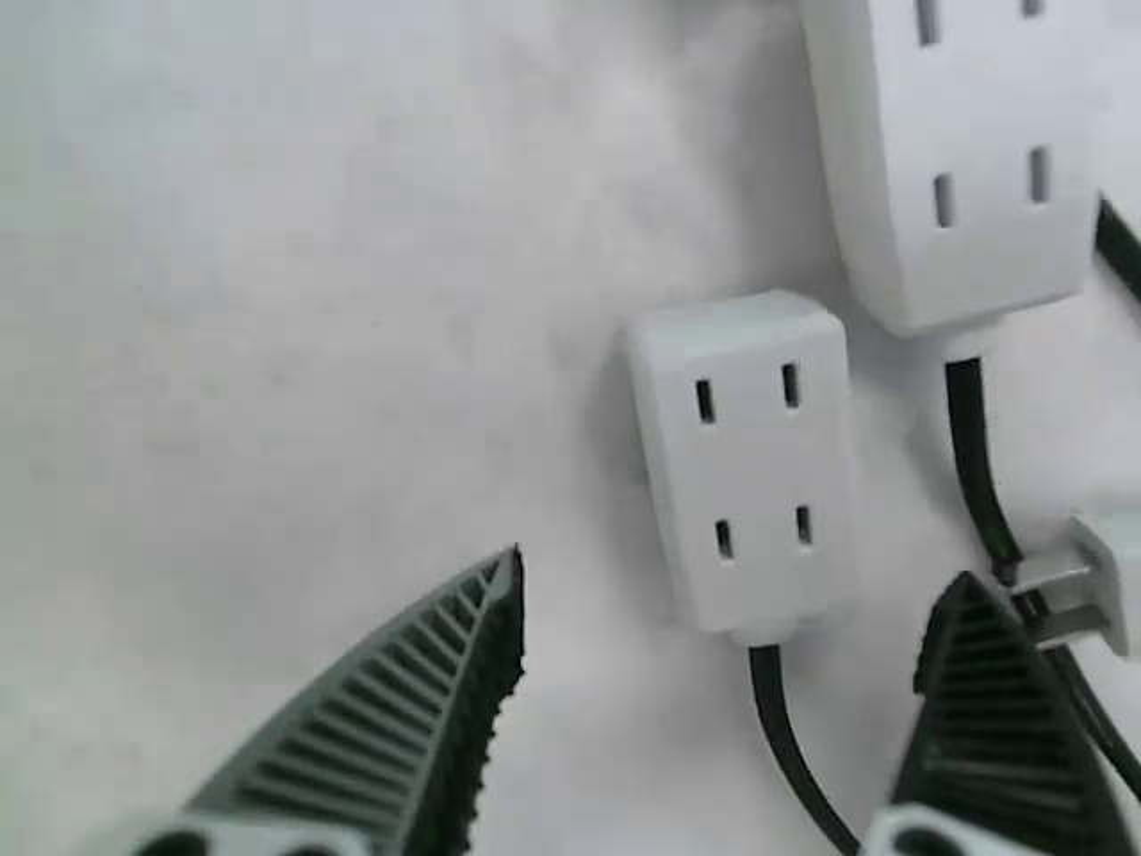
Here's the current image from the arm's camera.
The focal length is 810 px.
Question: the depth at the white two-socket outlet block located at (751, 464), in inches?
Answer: 4.5 in

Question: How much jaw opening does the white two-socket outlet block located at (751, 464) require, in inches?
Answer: 1.2 in

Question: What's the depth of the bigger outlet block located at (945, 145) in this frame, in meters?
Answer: 0.100 m

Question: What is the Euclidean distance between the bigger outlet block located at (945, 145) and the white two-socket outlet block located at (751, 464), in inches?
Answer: 1.9 in

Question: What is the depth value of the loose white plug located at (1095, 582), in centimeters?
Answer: 12.2 cm

